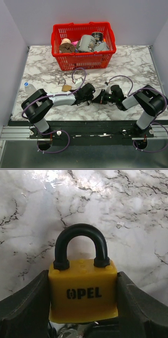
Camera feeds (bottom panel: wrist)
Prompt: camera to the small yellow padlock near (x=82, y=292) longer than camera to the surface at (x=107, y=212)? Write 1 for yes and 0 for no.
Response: 0

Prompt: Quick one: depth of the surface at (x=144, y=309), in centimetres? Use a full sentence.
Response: The range from the camera to the surface at (x=144, y=309) is 8.2 centimetres.

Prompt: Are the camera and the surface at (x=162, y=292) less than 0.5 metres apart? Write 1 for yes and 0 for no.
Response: 1

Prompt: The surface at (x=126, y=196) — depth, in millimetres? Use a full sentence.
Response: In this image, the depth of the surface at (x=126, y=196) is roughly 164 millimetres.

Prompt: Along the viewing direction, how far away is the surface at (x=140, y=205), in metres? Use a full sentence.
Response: Seen from the camera, the surface at (x=140, y=205) lies at a depth of 0.172 metres.

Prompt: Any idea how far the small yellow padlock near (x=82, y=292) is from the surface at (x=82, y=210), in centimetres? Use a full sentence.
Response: Measured in 3D, the distance from the small yellow padlock near (x=82, y=292) to the surface at (x=82, y=210) is 5.8 centimetres.

